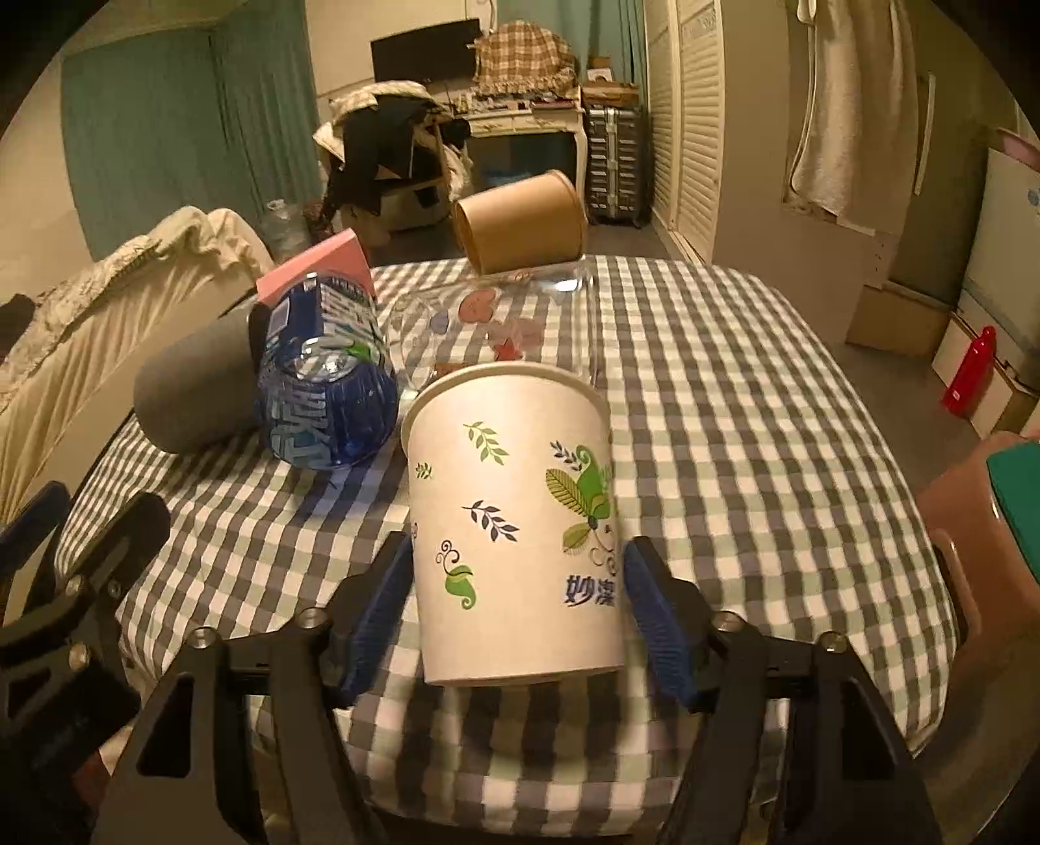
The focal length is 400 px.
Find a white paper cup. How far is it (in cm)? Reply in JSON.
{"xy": [507, 447], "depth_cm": 9.7}
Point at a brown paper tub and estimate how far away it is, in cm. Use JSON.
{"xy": [532, 221], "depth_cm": 27.6}
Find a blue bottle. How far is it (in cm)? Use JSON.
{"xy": [326, 374], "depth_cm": 14.2}
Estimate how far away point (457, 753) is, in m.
0.093
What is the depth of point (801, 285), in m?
0.990
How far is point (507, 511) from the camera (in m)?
0.089
